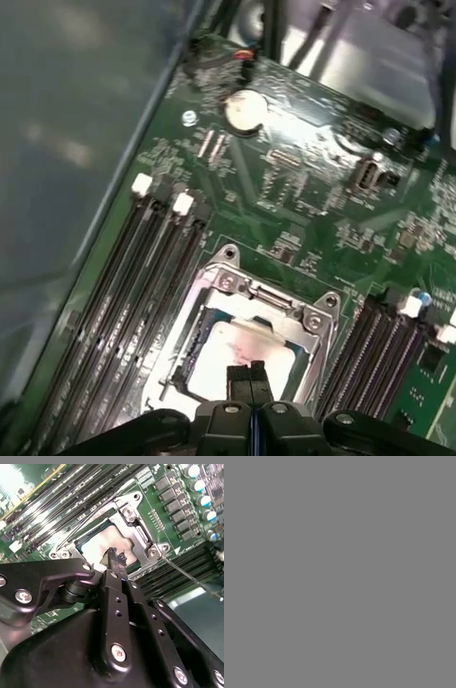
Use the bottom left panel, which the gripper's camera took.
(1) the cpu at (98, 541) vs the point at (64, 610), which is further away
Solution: Probably the point at (64, 610).
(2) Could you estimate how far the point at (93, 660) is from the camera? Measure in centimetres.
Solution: Roughly 6 cm from the viewpoint.
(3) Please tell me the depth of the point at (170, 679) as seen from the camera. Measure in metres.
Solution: It's about 0.06 m away.
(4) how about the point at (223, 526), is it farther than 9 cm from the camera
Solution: yes
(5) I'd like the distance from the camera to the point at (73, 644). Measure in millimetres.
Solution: Maybe 65 mm.
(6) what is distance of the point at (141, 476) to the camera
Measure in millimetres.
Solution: The depth is 150 mm.
